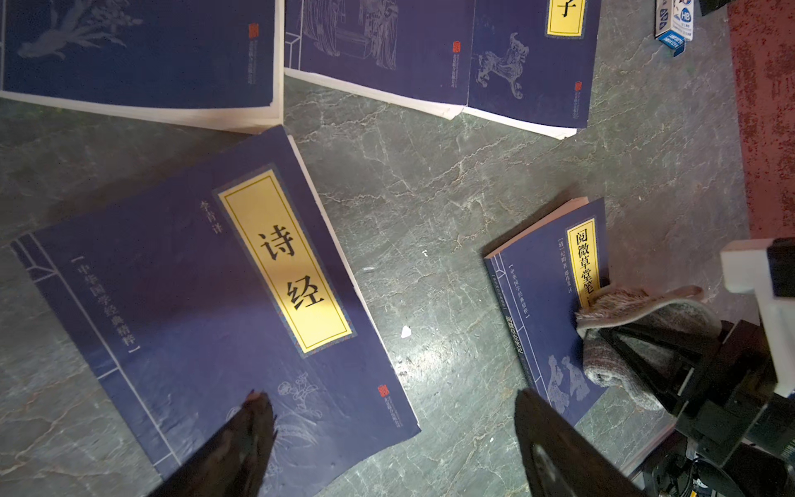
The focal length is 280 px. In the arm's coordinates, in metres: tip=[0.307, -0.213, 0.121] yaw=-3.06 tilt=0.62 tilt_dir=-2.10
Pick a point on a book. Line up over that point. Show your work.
Book: pixel (197, 285)
Where the gripper would land: (349, 345)
Gap right in the picture ~ -0.074 m
Gap up in the picture ~ 0.034 m
Picture right, in the arm's axes = (cos(yaw), sin(yaw)) = (cos(-3.06), sin(-3.06)) = (-0.997, -0.082)
Picture up, in the arm's axes = (-sin(yaw), cos(yaw)) = (0.082, -0.997)
Move = gap right * picture right + gap up * picture up = -0.074 * (-0.997, -0.082) + 0.034 * (0.082, -0.997) = (0.077, -0.028) m
Target = tip + move = (0.307, -0.213) + (0.077, -0.028) = (0.384, -0.241) m
Distance to move = sqrt(0.077**2 + (-0.028)**2) = 0.082 m
Lined up to begin with (within 0.02 m)? 0.082 >= 0.02, so no
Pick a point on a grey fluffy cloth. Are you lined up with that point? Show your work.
Grey fluffy cloth: pixel (675, 309)
Where the gripper would land: (349, 345)
Gap right in the picture ~ 0.285 m
Gap up in the picture ~ 0.001 m
Picture right, in the arm's axes = (cos(yaw), sin(yaw)) = (cos(-3.06), sin(-3.06)) = (-0.997, -0.082)
Picture up, in the arm's axes = (-sin(yaw), cos(yaw)) = (0.082, -0.997)
Move = gap right * picture right + gap up * picture up = 0.285 * (-0.997, -0.082) + 0.001 * (0.082, -0.997) = (-0.284, -0.024) m
Target = tip + move = (0.307, -0.213) + (-0.284, -0.024) = (0.023, -0.237) m
Distance to move = sqrt((-0.284)**2 + (-0.024)**2) = 0.285 m
Lined up (within 0.02 m)? 0.285 >= 0.02, so no
